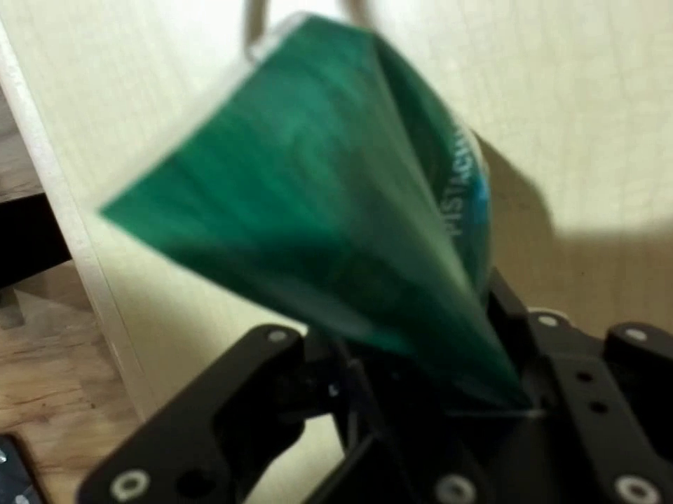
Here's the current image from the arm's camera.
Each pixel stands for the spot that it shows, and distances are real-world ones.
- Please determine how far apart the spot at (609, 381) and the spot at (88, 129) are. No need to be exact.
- 0.26 m
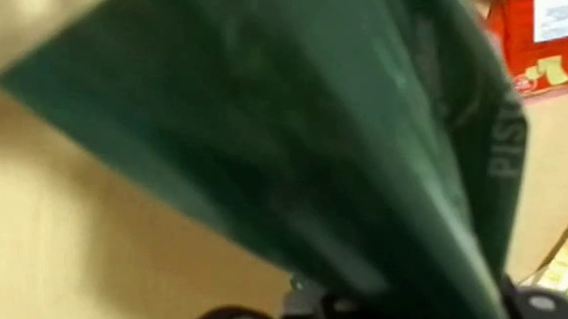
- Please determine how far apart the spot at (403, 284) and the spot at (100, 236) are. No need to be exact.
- 0.51 m
